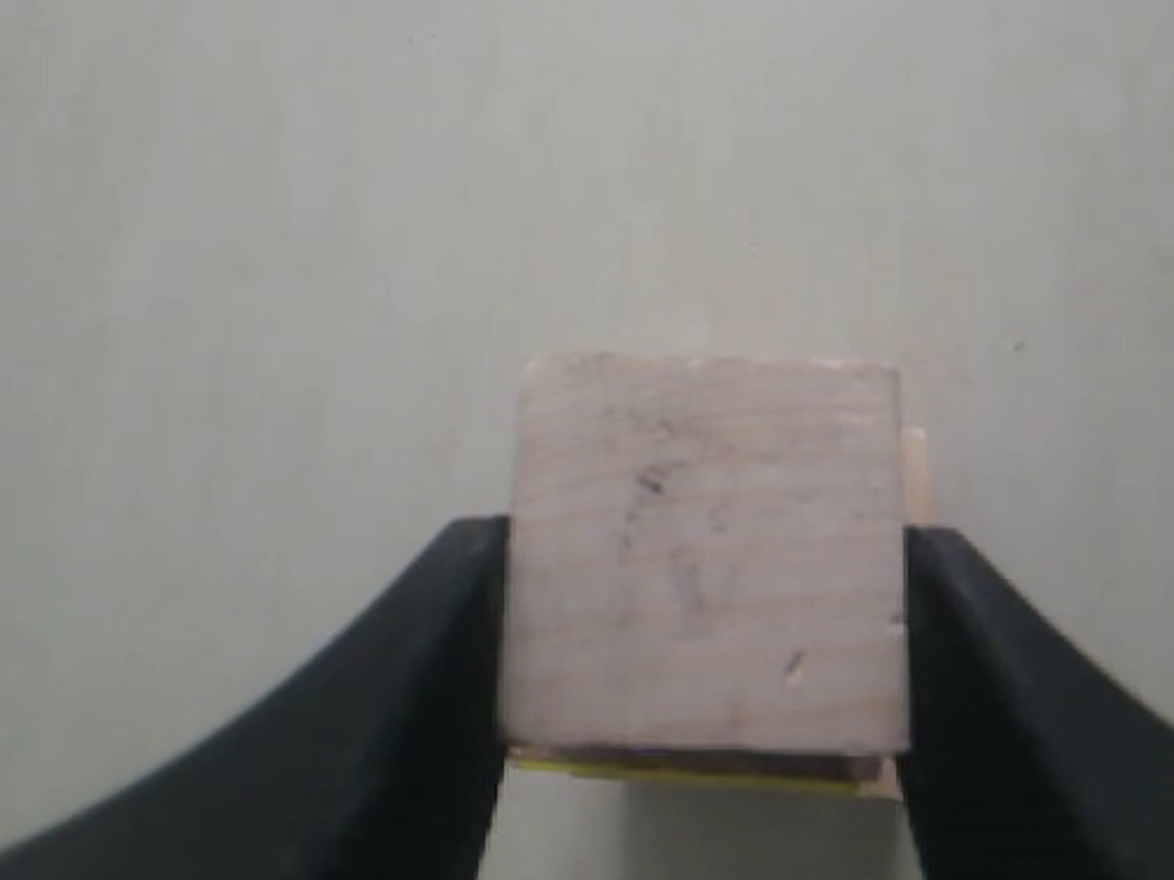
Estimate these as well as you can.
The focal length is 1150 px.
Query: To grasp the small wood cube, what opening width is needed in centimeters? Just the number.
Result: 3.8
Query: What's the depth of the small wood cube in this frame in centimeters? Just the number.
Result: 11.9
